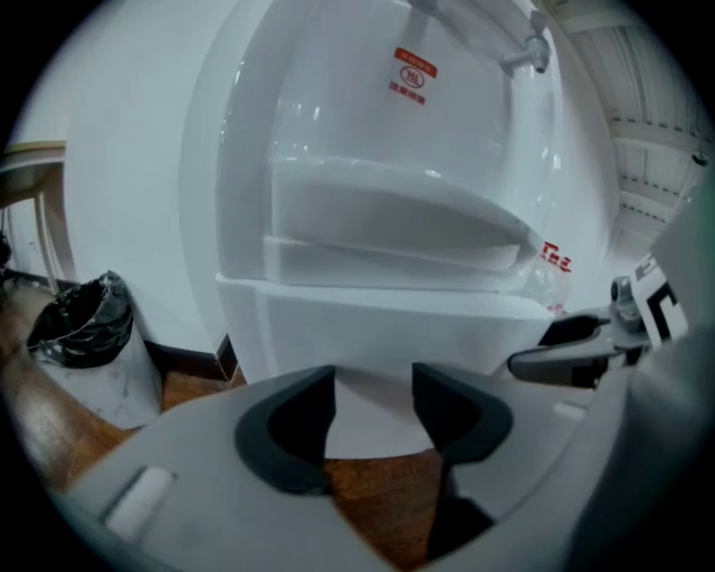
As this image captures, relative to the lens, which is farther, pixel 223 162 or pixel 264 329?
pixel 264 329

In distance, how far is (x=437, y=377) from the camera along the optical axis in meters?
0.08

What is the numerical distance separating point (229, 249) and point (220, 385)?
411 millimetres

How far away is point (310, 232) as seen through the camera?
81 mm

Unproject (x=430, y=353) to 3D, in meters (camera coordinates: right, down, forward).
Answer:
(0.048, 0.049, 0.105)

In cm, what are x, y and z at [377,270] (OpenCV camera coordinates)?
(0.9, -0.7, 9.4)

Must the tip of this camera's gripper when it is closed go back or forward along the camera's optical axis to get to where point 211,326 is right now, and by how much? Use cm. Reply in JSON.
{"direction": "forward", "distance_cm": 17.1}

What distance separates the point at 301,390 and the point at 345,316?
4.7 centimetres

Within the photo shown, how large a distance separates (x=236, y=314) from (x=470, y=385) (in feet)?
0.47

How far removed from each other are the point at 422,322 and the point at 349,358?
0.05 m

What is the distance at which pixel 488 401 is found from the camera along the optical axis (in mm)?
50

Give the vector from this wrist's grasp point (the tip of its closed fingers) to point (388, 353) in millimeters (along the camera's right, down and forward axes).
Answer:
(10, -7, -6)

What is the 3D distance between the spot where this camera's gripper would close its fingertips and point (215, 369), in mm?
402

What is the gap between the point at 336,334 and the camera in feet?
0.33

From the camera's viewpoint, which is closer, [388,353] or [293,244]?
[293,244]

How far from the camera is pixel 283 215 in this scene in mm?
77

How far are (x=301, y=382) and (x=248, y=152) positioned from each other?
0.12 m

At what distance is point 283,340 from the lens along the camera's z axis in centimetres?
10.1

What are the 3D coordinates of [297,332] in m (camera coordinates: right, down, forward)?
(-0.040, 0.031, 0.099)

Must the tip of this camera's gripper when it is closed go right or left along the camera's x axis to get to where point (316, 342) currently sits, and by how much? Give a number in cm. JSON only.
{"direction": "left", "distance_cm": 3.6}

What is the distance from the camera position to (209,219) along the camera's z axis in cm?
25.2

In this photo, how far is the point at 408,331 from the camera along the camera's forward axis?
101mm

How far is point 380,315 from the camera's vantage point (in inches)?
3.83

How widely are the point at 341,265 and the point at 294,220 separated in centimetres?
3.4
